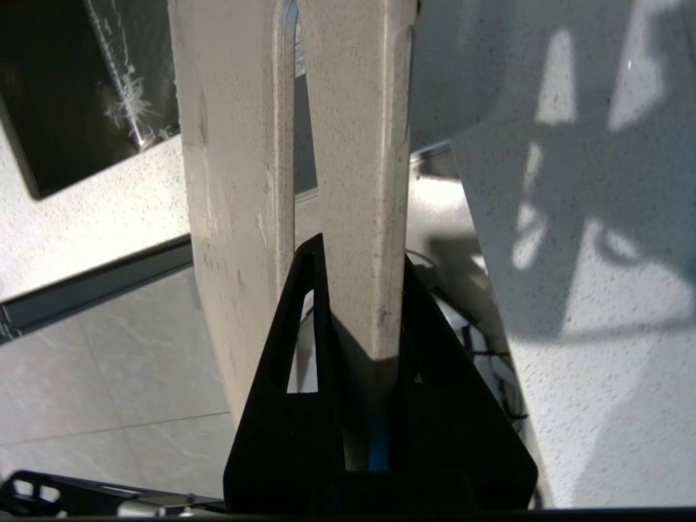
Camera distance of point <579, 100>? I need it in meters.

about 0.366m

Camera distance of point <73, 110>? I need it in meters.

about 0.657m

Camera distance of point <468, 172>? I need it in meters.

about 0.396m

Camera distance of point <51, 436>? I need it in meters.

about 1.908m

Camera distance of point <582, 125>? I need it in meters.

about 0.369m

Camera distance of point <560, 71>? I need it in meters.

about 0.365m

